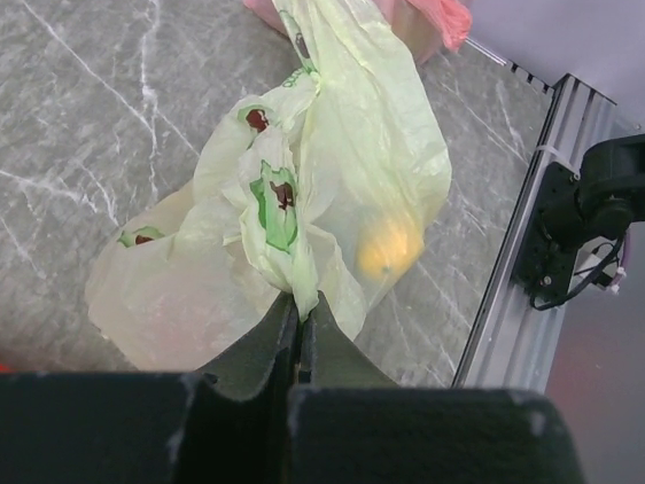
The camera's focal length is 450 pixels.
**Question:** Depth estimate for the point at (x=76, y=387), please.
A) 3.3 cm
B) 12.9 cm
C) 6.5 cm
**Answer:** A) 3.3 cm

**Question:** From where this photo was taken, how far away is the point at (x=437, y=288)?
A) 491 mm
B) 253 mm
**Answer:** A) 491 mm

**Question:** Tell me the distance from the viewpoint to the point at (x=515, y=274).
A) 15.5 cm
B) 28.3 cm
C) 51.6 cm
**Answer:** C) 51.6 cm

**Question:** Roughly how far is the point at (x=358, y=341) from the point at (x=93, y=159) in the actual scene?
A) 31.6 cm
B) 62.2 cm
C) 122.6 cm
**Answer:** A) 31.6 cm

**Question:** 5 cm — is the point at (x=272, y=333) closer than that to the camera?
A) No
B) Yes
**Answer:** A) No

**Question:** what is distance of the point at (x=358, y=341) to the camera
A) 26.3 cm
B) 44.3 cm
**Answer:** B) 44.3 cm

